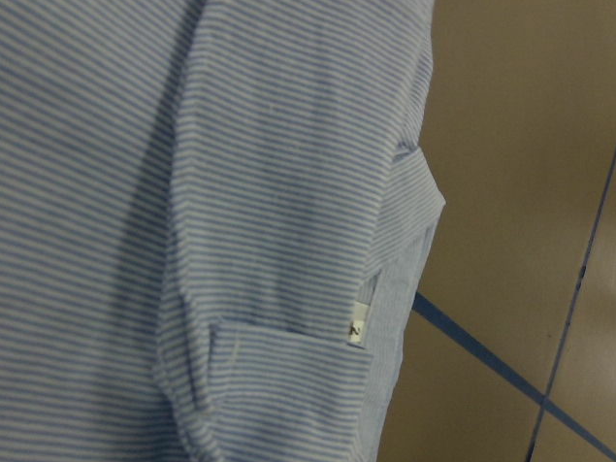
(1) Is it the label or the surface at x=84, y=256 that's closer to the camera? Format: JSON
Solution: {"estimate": "surface at x=84, y=256"}
